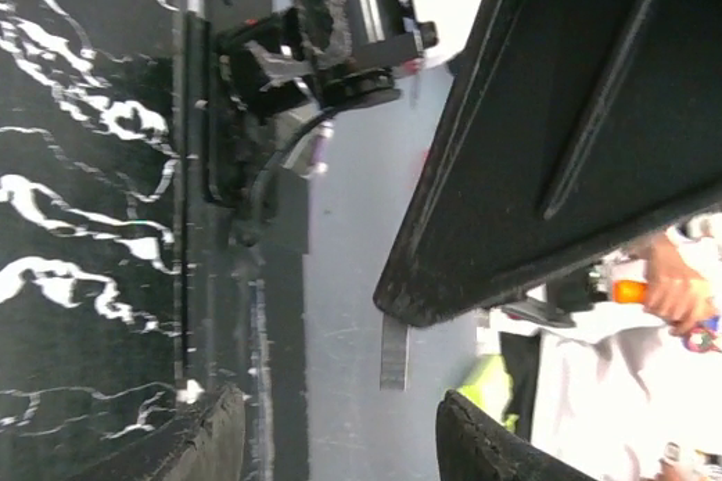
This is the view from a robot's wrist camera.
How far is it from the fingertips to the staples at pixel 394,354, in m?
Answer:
0.026 metres
